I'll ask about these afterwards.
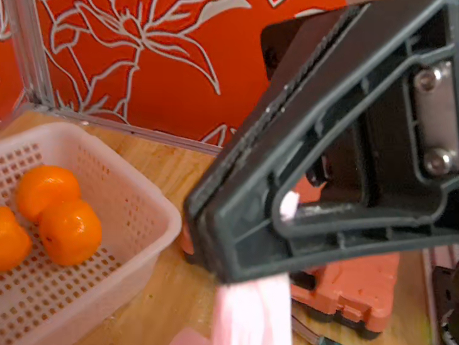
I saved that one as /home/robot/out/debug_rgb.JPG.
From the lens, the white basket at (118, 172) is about 55.8 centimetres away.
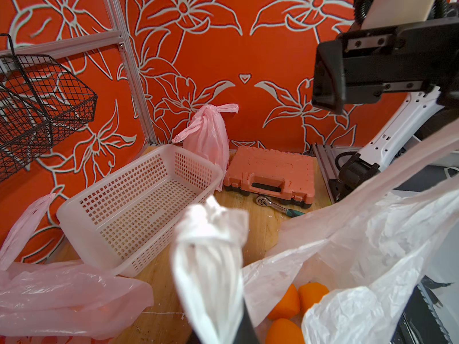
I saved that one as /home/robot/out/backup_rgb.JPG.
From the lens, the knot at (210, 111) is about 60.1 centimetres away.
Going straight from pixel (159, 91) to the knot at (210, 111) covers 32.0 centimetres.
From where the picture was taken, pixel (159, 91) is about 78.0 centimetres away.
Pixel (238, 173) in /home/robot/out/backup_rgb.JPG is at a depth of 60.5 centimetres.
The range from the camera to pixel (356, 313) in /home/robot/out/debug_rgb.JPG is 48.4 centimetres.
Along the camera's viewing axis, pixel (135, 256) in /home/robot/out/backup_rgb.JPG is 36.2 centimetres out.
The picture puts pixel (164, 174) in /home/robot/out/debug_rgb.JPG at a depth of 70.1 centimetres.
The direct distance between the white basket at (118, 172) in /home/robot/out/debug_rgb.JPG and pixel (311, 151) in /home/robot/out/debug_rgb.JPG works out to 48.8 centimetres.
